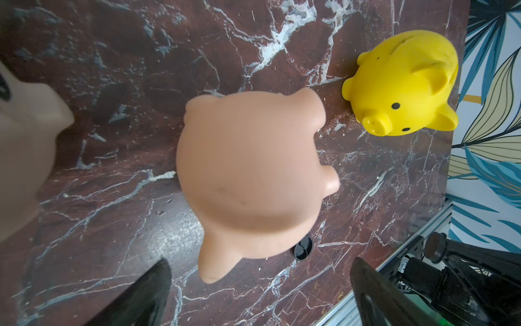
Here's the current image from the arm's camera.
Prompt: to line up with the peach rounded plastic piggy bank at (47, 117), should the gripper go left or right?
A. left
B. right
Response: A

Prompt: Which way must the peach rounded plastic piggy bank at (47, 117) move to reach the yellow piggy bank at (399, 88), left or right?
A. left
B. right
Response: B

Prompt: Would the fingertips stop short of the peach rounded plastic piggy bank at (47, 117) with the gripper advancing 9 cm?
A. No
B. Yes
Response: A

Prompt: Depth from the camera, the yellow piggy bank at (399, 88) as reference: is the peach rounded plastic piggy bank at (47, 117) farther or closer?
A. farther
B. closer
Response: B

